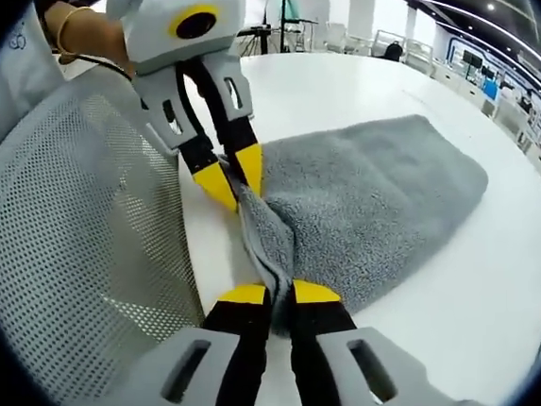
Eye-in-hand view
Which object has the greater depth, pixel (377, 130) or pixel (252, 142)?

pixel (377, 130)

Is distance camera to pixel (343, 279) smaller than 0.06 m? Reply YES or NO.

NO

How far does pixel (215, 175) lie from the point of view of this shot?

0.140 m

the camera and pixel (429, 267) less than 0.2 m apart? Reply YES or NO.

YES

